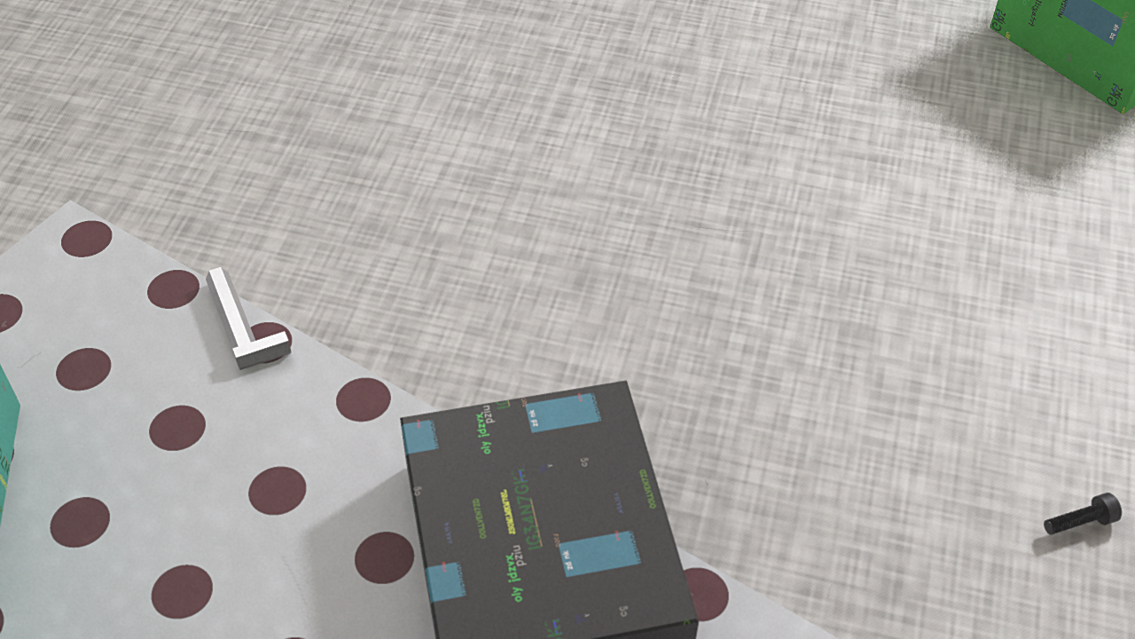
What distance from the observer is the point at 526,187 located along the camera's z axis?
53.8 cm

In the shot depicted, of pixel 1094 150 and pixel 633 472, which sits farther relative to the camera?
pixel 1094 150

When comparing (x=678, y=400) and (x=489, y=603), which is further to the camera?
(x=678, y=400)

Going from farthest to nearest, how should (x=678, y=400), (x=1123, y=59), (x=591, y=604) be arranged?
1. (x=1123, y=59)
2. (x=678, y=400)
3. (x=591, y=604)

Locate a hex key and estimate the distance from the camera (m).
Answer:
(240, 326), 0.483 m

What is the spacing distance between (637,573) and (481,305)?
5.38 inches

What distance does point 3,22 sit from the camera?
598mm

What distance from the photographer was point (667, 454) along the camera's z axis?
46.1cm

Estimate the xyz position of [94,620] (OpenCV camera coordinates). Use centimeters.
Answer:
(-14.1, 9.0, 42.0)

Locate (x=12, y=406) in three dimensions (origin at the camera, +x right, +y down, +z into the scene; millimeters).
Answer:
(-182, 28, 461)

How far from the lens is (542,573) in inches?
15.73

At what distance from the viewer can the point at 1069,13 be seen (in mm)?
563

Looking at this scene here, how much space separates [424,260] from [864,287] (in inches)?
6.30

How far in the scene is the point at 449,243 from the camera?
519mm

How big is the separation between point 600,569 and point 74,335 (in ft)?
0.694

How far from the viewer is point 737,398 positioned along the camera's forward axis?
47.6cm

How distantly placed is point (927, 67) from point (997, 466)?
7.80 inches

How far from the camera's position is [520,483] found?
16.48 inches
